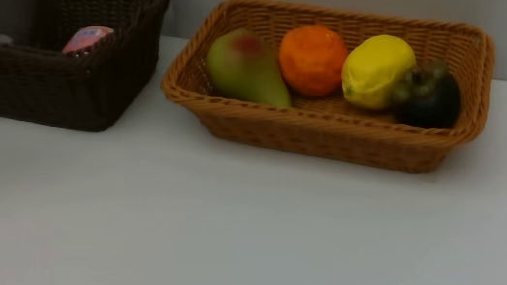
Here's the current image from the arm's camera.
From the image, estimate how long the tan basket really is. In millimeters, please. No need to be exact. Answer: 296 mm.
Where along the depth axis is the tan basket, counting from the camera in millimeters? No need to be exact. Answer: 502 mm.
